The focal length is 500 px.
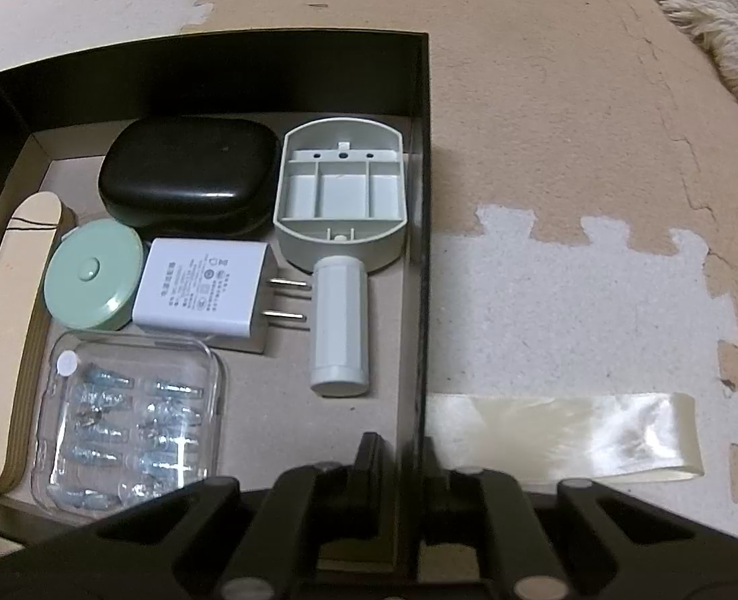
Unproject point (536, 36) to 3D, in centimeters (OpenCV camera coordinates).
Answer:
(9.9, -16.2, 26.3)

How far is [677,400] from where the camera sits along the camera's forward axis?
16.6cm

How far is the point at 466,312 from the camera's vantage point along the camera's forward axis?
0.193 meters

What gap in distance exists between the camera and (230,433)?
17.2 cm

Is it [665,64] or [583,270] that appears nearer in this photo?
[583,270]

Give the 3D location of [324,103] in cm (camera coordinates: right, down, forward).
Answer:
(-1.9, -8.1, 19.6)

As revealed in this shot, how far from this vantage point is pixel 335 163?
0.643 feet

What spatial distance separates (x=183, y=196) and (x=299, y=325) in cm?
6.7

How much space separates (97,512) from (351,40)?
7.78 inches

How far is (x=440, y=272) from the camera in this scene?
0.200 meters

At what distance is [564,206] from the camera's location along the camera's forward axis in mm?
212

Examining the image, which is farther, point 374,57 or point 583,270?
point 583,270

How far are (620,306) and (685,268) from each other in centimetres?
4.6

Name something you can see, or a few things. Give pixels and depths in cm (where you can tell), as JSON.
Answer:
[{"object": "white cylinder", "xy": [341, 325], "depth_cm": 16.7}, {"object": "black open-topped box", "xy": [418, 234]}, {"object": "mint-green round tin", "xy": [92, 274], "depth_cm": 18.3}, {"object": "grey plastic holder", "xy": [344, 200], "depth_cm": 19.1}, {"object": "white plug adapter", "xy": [203, 294], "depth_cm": 16.8}, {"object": "black oval case", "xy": [189, 187], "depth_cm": 17.9}]

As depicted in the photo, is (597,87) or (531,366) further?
(597,87)

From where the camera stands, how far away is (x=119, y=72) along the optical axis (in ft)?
0.577

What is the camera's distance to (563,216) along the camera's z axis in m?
0.210

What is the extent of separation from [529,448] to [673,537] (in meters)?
0.109
